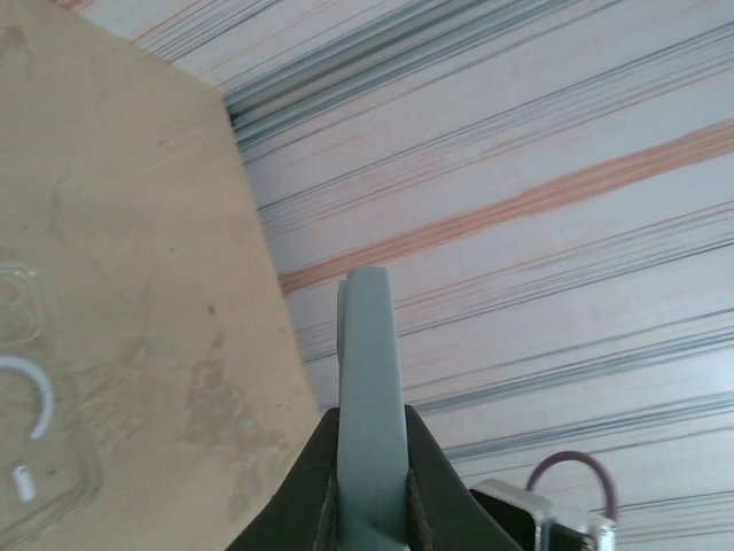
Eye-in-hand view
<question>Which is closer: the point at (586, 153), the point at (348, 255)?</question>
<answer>It's the point at (586, 153).</answer>
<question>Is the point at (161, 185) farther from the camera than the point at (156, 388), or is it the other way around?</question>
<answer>The point at (161, 185), by depth.</answer>
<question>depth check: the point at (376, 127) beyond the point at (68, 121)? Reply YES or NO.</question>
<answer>YES</answer>
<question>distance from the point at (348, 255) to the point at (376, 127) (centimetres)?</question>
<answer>approx 18.1 cm</answer>
